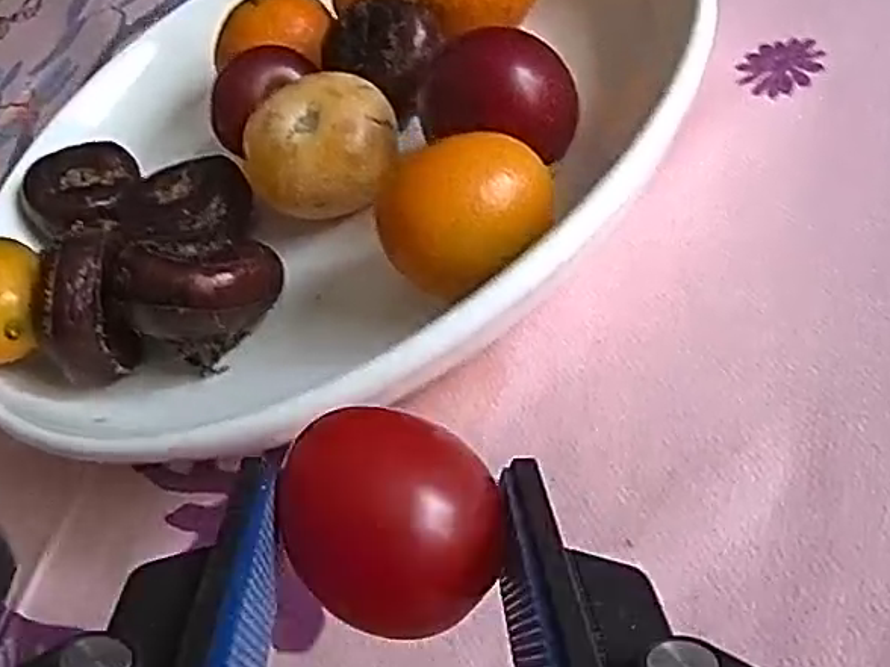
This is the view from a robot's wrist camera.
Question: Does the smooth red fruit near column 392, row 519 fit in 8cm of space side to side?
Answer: Yes.

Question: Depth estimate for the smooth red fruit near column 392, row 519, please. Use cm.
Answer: Around 10.9cm.

